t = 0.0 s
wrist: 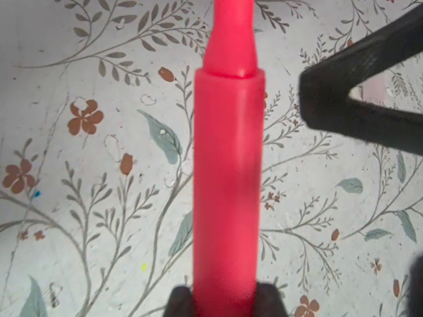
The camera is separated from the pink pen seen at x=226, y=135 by 76 mm.
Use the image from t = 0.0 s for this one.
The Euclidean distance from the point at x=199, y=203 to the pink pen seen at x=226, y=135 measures 16 mm.
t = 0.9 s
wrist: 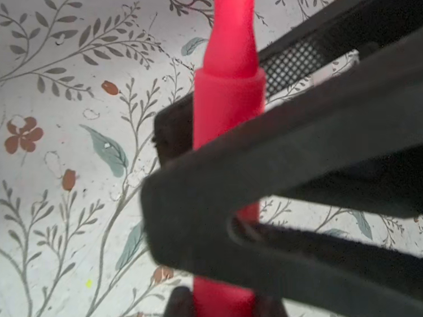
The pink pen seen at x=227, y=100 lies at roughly 73 mm from the camera.
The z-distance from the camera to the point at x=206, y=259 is 74 mm.
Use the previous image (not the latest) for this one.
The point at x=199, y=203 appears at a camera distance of 84 mm.
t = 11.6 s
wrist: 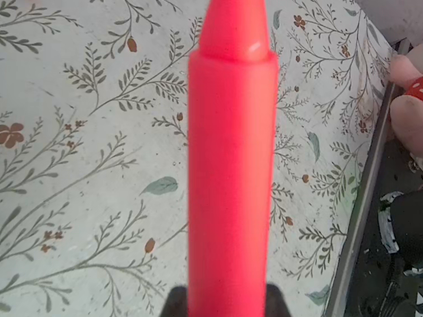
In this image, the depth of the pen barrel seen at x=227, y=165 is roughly 63 mm.
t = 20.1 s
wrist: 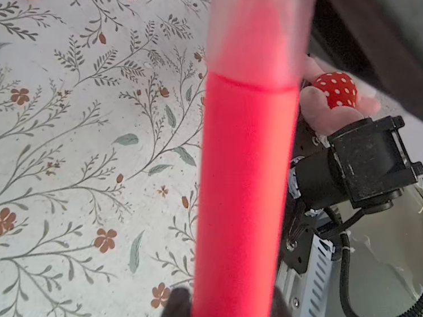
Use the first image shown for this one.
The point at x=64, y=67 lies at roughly 179 mm from the camera.
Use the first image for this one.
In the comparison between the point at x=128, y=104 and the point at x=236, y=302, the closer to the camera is the point at x=236, y=302.
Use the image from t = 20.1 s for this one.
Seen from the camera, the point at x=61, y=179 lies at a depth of 304 mm.
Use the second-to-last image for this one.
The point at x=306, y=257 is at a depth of 317 mm.
